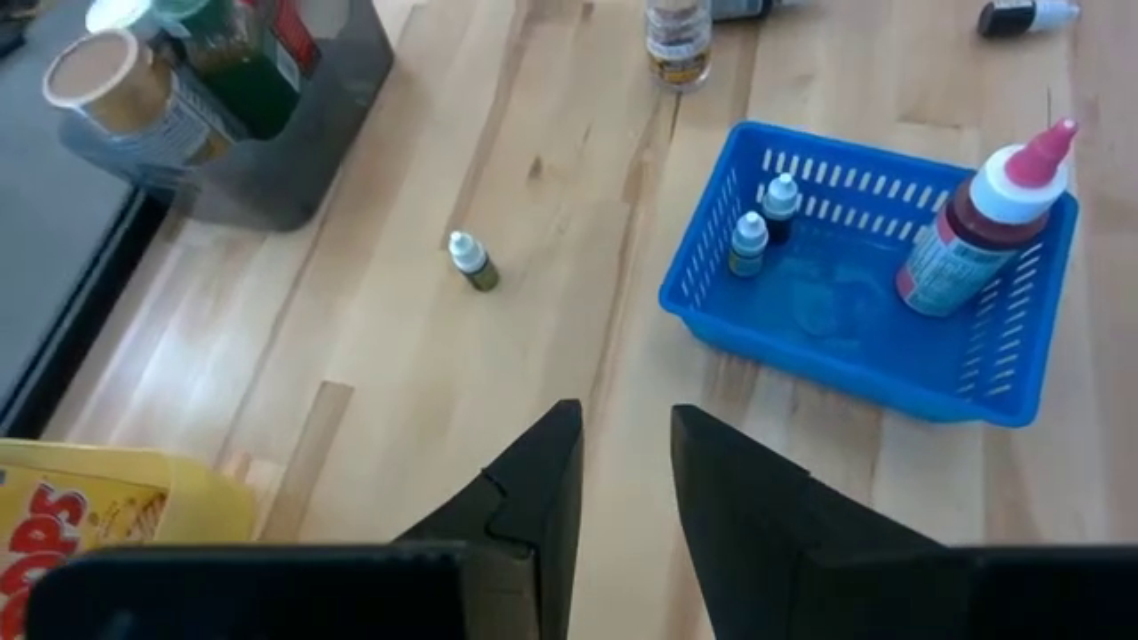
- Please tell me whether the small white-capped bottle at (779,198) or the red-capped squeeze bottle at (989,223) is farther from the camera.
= small white-capped bottle
